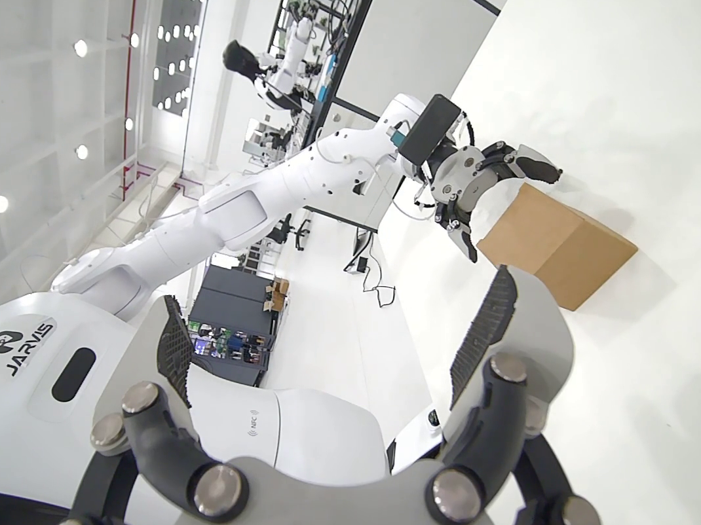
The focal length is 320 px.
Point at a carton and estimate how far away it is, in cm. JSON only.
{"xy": [560, 248], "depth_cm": 26.2}
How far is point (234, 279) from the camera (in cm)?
474.5
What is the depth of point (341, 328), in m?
2.691
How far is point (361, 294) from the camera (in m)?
2.513
